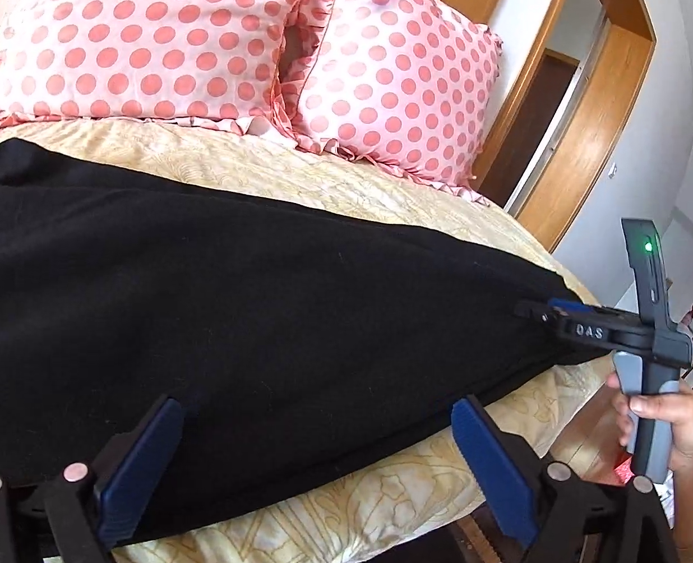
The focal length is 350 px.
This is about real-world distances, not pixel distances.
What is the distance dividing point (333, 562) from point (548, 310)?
251 mm

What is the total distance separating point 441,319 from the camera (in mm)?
216

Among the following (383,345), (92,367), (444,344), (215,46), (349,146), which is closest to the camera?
(92,367)

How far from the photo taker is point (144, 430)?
0.249 ft

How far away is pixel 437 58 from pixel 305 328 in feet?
1.820

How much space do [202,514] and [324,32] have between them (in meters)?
0.618

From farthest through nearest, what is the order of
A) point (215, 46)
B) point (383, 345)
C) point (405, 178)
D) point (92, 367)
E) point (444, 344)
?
point (405, 178) → point (215, 46) → point (444, 344) → point (383, 345) → point (92, 367)

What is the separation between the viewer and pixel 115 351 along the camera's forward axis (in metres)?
0.110

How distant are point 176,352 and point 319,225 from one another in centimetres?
13.2

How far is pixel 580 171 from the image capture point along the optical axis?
4.721 feet

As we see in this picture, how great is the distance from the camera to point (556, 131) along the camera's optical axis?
147.0 centimetres

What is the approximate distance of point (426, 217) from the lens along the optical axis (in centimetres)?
42.6

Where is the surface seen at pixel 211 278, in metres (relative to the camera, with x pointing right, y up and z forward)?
(-0.068, 0.002, 0.164)

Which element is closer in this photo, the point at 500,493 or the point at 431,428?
the point at 500,493

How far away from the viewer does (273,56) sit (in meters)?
0.424

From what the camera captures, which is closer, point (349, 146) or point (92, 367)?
point (92, 367)

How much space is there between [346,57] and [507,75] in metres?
0.578

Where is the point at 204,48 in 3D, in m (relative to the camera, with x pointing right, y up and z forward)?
(-0.177, 0.312, 0.347)

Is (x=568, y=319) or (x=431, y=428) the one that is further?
(x=568, y=319)

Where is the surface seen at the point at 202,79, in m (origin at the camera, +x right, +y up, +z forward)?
(-0.180, 0.269, 0.365)

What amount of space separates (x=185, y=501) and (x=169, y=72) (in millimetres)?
458

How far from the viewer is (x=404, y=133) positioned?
53.6 cm

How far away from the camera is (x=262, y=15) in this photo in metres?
0.370
